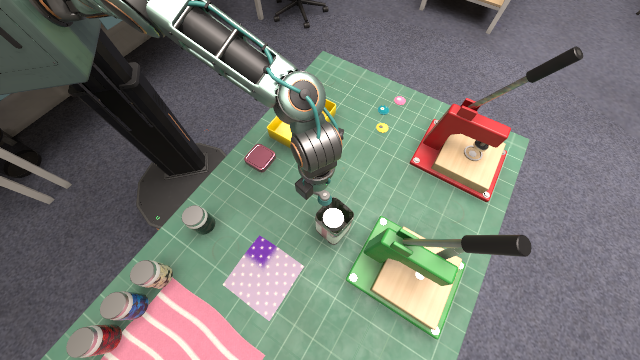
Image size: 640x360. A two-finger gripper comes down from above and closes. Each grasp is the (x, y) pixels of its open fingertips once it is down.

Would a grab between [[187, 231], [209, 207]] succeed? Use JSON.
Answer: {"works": true}

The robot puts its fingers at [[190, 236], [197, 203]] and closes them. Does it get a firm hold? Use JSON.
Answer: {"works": true}

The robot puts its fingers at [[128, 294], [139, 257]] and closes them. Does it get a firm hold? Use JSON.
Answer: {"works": false, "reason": "slips"}

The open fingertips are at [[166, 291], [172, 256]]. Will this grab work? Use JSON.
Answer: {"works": false, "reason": "misses"}

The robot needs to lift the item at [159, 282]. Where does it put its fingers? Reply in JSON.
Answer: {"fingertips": [[143, 291], [158, 257]]}

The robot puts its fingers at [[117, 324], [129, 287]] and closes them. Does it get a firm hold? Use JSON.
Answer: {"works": true}

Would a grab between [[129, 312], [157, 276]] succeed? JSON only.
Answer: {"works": false, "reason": "finger_hits_object"}

